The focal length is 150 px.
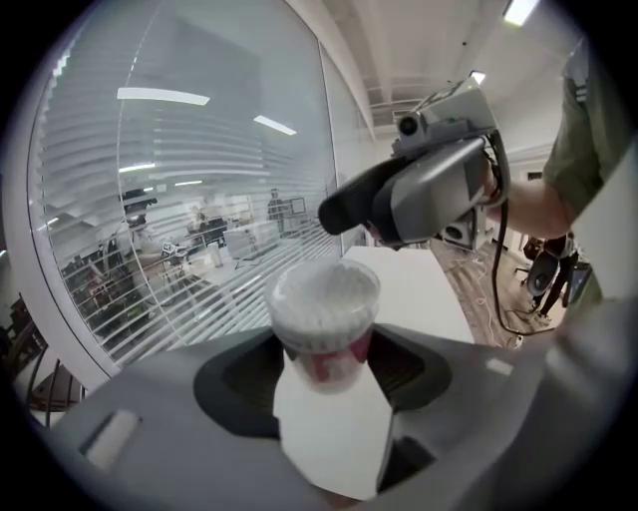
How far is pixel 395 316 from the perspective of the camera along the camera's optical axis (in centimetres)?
45.8

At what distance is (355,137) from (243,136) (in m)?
1.45

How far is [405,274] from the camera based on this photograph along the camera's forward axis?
0.69 m

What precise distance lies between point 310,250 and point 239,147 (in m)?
0.47

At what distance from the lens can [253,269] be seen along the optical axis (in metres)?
0.41

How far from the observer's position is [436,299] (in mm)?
492

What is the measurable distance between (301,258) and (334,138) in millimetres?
781

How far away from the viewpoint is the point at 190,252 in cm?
25.6

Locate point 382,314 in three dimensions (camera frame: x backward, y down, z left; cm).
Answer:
(-47.7, 20.9, -21.6)

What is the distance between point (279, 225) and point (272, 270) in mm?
154

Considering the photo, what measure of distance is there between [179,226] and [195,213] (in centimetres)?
4.4

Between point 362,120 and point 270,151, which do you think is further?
point 362,120

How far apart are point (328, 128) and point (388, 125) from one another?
3.69 m

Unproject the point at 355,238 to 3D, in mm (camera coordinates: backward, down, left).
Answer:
(-1305, -144, -316)

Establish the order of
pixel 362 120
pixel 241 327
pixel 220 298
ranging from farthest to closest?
1. pixel 362 120
2. pixel 241 327
3. pixel 220 298

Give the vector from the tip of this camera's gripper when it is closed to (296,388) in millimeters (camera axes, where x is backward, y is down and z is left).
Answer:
(-161, 250, 60)

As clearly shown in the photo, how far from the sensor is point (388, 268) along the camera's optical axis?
30.39 inches

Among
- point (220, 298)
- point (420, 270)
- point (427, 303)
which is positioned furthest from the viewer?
point (420, 270)

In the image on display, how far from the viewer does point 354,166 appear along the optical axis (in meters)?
1.27

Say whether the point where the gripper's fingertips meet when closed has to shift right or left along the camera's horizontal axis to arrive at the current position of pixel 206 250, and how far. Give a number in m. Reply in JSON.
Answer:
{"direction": "left", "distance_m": 0.257}

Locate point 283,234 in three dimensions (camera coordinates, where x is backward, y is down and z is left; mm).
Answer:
(-512, -70, 125)

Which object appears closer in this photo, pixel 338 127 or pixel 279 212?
pixel 279 212

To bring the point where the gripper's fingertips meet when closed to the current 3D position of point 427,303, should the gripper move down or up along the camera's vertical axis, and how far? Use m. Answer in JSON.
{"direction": "down", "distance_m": 0.134}

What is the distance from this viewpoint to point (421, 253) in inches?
35.86

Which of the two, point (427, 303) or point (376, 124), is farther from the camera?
point (376, 124)

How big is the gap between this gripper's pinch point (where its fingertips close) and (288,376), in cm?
31.2

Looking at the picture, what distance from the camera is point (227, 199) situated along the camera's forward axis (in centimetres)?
32.0
